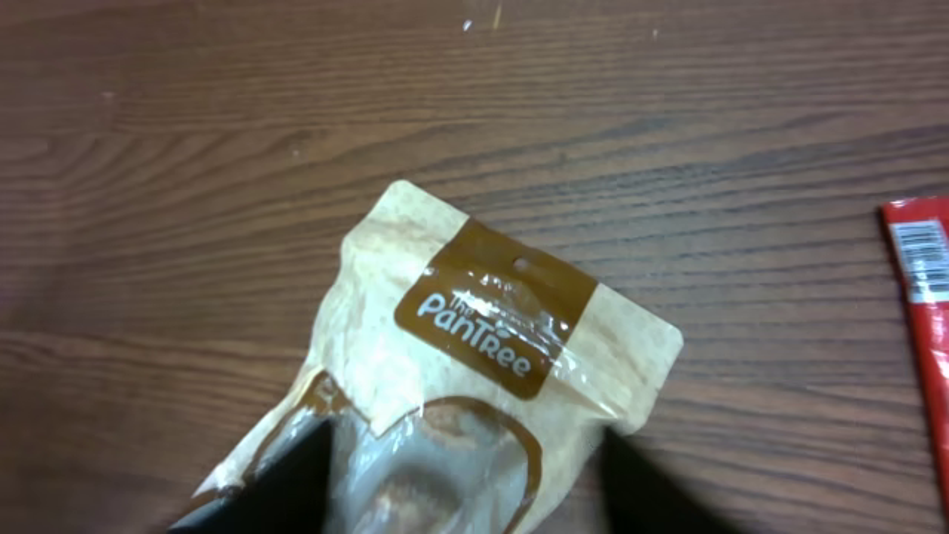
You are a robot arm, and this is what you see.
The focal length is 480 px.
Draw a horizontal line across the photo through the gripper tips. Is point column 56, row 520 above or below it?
Point column 56, row 520 appears below the gripper tips in the photo.
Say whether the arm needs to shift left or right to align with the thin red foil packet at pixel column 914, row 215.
It's right for the thin red foil packet at pixel column 914, row 215.
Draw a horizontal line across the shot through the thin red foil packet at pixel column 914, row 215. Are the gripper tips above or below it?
The gripper tips appear below the thin red foil packet at pixel column 914, row 215 in the shot.
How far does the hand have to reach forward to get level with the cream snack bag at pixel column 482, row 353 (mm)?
About 96 millimetres along the axis.
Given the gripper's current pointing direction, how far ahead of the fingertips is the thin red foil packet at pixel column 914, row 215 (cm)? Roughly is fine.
11 centimetres more.
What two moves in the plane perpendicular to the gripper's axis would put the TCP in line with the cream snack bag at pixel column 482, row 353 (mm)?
The in-plane displacement from the gripper axis to the cream snack bag at pixel column 482, row 353 amounts to 5 millimetres right and 46 millimetres down.
